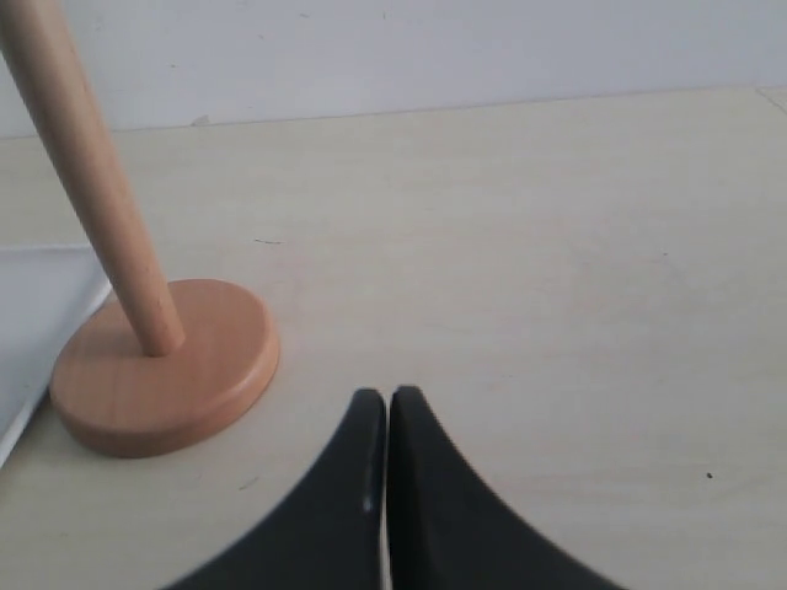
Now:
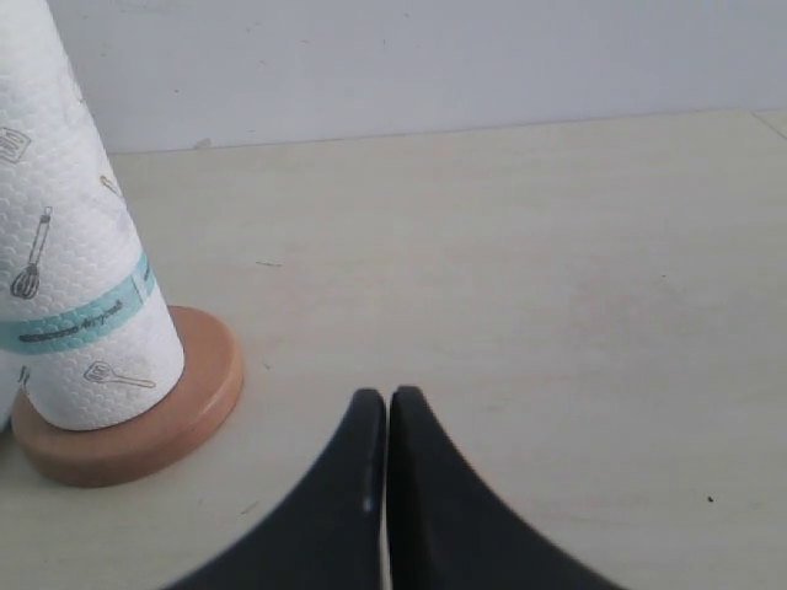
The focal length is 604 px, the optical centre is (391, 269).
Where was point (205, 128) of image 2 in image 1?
[206, 105]
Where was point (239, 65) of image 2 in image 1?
[239, 41]
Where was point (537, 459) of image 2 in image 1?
[540, 436]
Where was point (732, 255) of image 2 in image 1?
[734, 235]
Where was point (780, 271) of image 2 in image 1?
[781, 251]
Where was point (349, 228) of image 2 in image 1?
[352, 206]
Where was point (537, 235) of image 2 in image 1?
[540, 215]
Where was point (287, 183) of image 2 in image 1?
[288, 161]
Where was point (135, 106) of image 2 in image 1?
[135, 82]
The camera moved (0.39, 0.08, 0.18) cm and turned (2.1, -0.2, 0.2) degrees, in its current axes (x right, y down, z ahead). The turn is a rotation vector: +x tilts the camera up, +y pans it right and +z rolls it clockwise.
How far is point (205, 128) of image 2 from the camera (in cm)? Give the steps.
Match in image 1: (206, 105)
Lens distortion: small
Without the rotation = (206, 105) rotated by (-2.1, 0.2, -0.2) degrees = (209, 129)
Disparity in x = 209 - 205 = 4 px, too small to triangulate
Depth ~ 66.5 cm
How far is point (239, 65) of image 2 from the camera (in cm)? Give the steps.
Match in image 1: (239, 41)
Lens distortion: small
Without the rotation = (239, 41) rotated by (-2.1, 0.2, -0.2) degrees = (242, 67)
Disparity in x = 242 - 239 = 3 px, too small to triangulate
Depth ~ 62.2 cm
